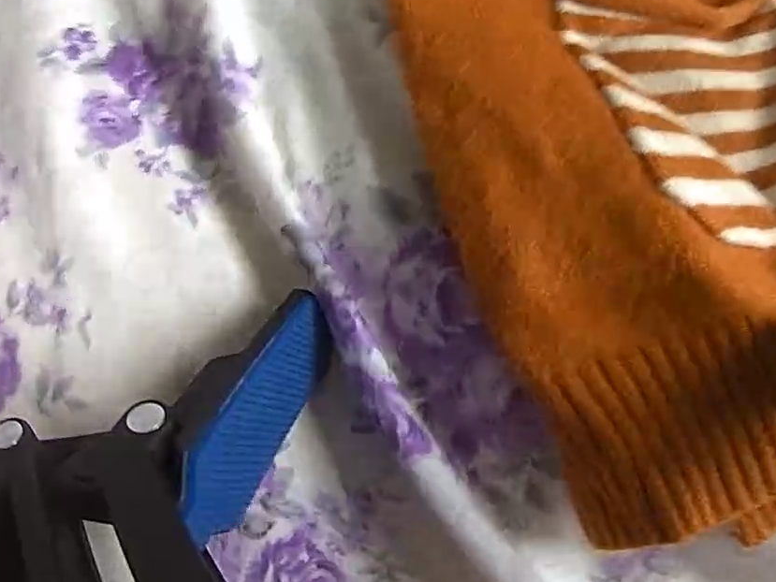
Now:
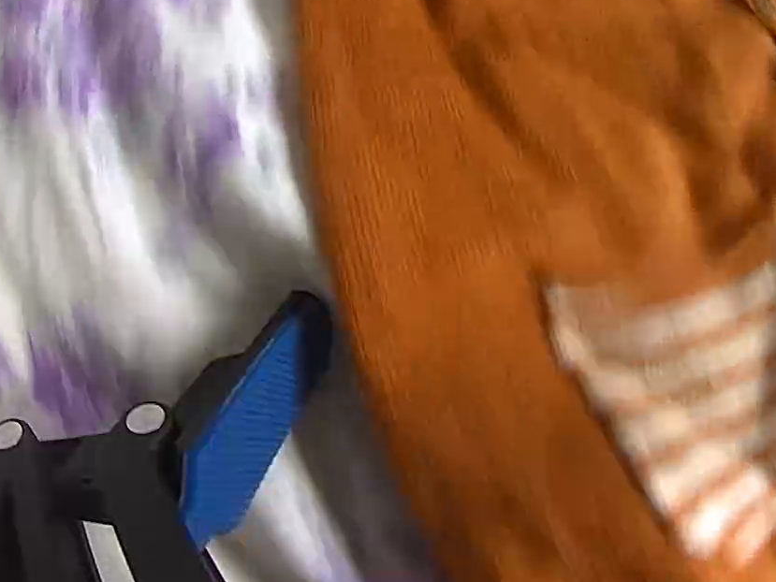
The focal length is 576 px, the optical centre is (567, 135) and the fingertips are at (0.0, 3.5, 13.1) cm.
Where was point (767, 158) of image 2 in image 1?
out of view
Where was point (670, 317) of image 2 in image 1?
[668, 38]
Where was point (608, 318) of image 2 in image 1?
[613, 29]
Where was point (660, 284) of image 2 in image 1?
[660, 19]
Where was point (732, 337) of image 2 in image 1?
[729, 69]
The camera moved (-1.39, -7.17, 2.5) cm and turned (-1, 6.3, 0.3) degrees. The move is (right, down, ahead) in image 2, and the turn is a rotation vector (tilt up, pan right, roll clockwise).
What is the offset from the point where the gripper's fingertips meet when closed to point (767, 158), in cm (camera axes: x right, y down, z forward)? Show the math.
Same point in image 1: out of view, so can't triangulate
Depth by eye ≈ 16.6 cm
Right of the camera ≈ 6.0 cm
Down from the camera ≈ 0.7 cm
From the fingertips = (right, down, depth) - fingertips = (6.0, 0.7, 16.6) - (0.0, 3.5, 13.1) = (6.0, -2.8, 3.5) cm
Between the fingers? no
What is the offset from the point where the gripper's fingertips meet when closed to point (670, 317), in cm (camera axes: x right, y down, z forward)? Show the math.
Same point in image 1: (668, 38)
Lens distortion: small
Without the rotation = (668, 38) rotated by (1, -6.3, -0.3) degrees = (603, 29)
Shift in y = 29 - 317 = -288 px
Pixels from centre = 29 - 135 = -106 px
Depth = (focal length * move down - pixels from centre * move ahead) / shift = (576 * (-7.17) - (-106) * 2.5) / (-288) = (-4129.92 - (-265)) / (-288) = -3864.92 / (-288) = 13.4 cm
Right of the camera ≈ 2.5 cm
Down from the camera ≈ 4.4 cm
From the fingertips = (right, down, depth) - fingertips = (2.5, 4.4, 13.4) - (0.0, 3.5, 13.1) = (2.5, 0.9, 0.3) cm
Between the fingers? maybe
